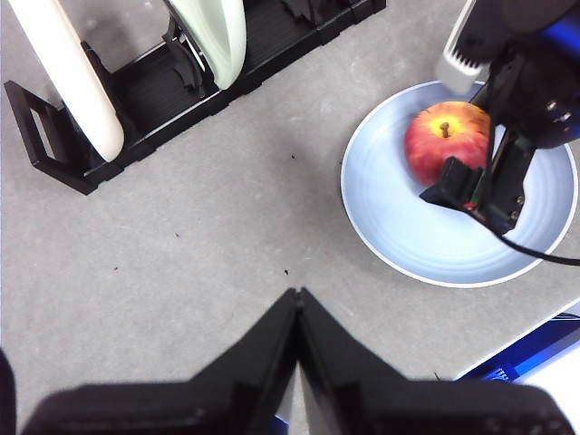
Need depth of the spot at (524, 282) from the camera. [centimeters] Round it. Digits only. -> 35
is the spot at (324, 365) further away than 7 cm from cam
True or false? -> True
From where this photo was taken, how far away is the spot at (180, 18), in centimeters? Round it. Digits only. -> 43
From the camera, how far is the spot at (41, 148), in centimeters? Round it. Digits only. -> 41
